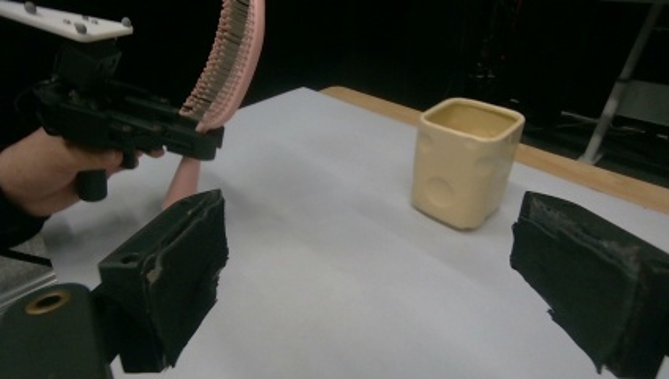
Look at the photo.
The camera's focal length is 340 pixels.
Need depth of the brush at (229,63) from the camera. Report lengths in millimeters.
Around 264 mm
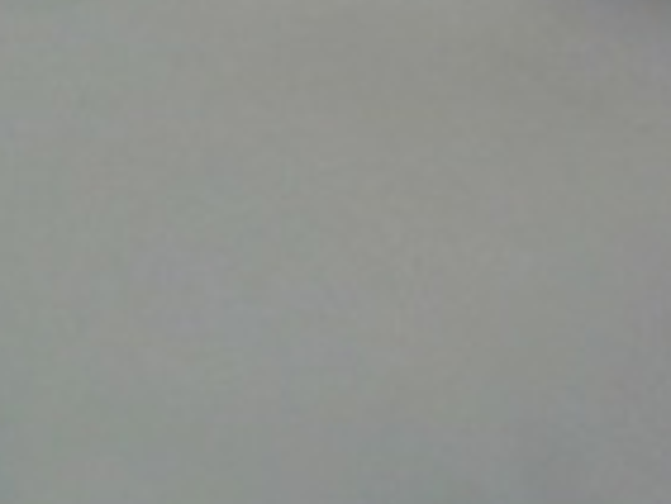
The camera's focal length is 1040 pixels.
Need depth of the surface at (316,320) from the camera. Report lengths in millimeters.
Around 221 mm
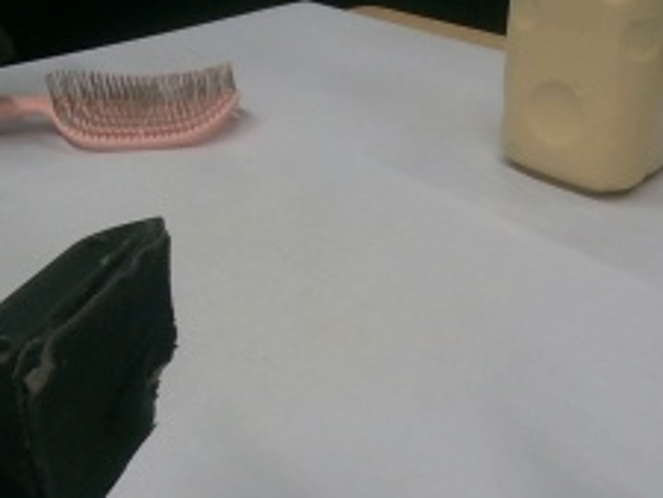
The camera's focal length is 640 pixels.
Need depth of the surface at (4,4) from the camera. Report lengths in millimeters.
Around 1143 mm
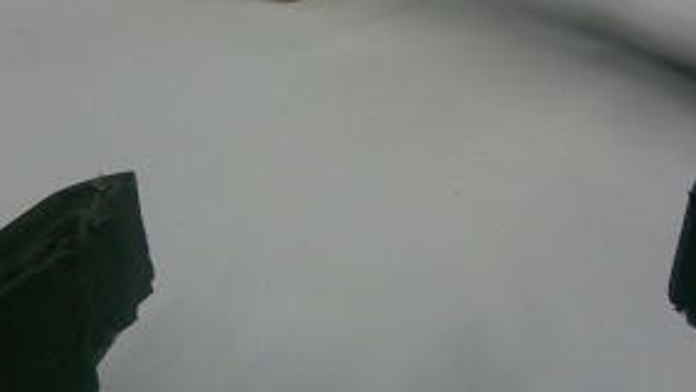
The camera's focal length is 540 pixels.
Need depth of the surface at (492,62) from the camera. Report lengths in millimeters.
Around 330 mm
